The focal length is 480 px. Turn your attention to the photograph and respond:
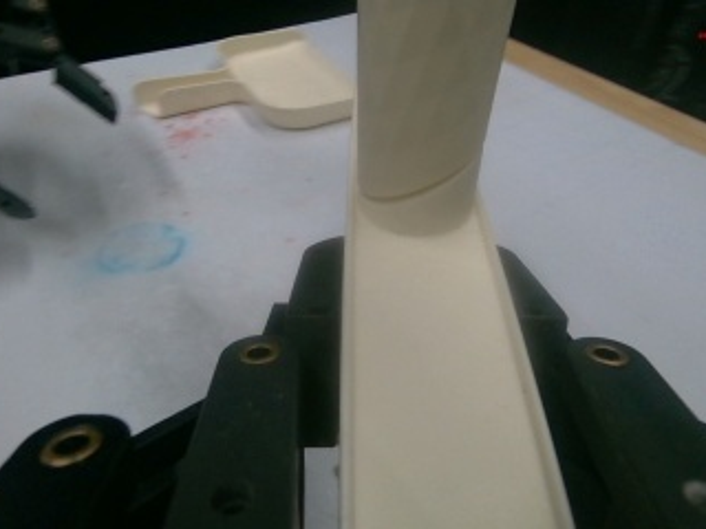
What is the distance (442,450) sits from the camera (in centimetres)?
6.5

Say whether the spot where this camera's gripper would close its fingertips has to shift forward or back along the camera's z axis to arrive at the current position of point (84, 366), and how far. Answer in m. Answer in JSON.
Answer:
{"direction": "forward", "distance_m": 0.110}

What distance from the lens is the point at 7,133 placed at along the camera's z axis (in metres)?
0.37

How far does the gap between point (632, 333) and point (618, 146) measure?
0.638 feet

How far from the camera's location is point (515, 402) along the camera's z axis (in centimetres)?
6.9

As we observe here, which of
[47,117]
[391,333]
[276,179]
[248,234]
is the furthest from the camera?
[47,117]

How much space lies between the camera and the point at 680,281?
0.26m

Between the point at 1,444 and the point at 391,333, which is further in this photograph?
the point at 1,444

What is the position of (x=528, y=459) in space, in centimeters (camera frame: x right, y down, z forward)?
(2.4, 2.6, 6.3)

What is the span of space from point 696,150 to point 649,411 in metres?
0.40

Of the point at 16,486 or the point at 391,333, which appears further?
the point at 391,333

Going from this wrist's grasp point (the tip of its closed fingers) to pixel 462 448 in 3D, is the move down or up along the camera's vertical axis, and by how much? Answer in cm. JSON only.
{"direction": "down", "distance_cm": 1.9}

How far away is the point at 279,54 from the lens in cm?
48.4

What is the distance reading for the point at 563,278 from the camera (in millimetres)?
263

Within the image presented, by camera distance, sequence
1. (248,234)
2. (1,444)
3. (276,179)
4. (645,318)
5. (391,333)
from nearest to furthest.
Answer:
(391,333), (1,444), (645,318), (248,234), (276,179)

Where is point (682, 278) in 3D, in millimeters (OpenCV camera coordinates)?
(186, 8, 263)

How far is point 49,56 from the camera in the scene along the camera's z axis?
0.26 m

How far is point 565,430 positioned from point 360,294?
3.8 cm

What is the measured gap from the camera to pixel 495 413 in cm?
6.8

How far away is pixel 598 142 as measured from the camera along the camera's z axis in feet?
1.22

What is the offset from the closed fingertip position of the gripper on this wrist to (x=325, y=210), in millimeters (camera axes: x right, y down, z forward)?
(-29, -41, 193)

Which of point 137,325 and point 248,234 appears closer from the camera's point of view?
point 137,325

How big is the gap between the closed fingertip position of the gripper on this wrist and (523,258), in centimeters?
18.4

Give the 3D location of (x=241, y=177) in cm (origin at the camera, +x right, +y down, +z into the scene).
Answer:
(-7.6, -6.0, 33.2)

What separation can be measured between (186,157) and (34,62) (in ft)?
0.35

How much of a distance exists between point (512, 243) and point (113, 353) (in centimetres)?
22.2

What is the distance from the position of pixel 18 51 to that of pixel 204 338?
0.18m
